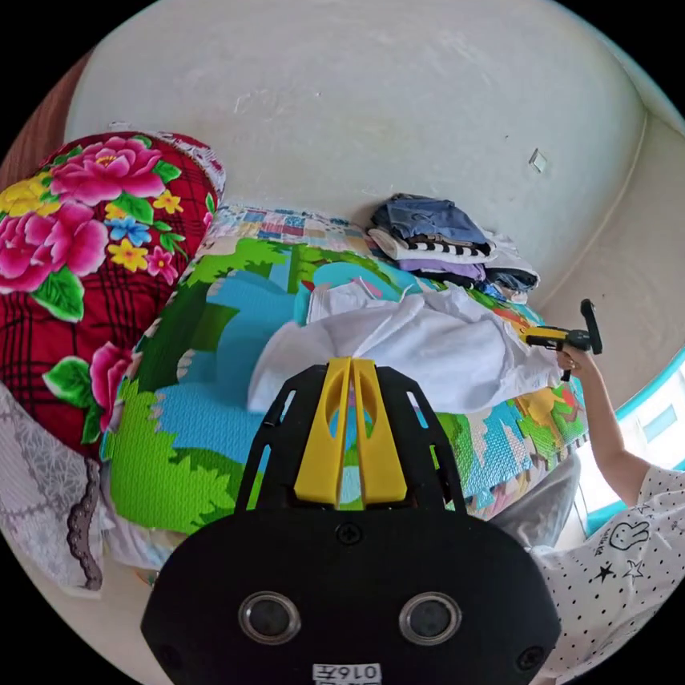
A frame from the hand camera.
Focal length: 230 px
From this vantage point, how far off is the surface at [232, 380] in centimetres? 27.2 centimeters
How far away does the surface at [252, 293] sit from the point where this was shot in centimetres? 39.8 centimeters
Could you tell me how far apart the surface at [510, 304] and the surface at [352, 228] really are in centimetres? 73.7 centimeters
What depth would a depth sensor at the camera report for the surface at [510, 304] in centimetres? 80.4 centimeters
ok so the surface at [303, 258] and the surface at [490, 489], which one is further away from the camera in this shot the surface at [303, 258]
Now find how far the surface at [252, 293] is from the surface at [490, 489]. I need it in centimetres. 52.4 centimeters
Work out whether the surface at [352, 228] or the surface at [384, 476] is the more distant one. the surface at [352, 228]
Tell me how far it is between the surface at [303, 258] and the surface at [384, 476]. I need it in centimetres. 55.6 centimeters
